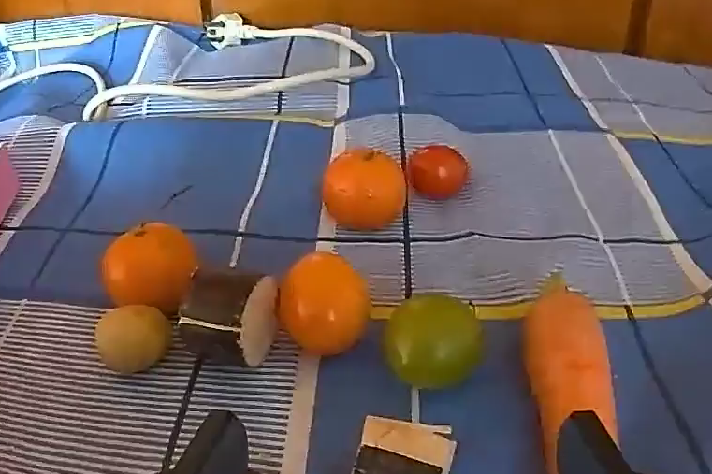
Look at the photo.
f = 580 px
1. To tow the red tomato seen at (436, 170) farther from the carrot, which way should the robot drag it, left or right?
left
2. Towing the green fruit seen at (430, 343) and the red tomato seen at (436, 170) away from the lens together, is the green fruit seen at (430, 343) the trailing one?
yes
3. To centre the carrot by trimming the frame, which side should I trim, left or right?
left
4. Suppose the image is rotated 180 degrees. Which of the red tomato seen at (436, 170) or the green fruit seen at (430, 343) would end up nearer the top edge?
the green fruit
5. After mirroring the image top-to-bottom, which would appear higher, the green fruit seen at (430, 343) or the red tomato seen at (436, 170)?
the green fruit
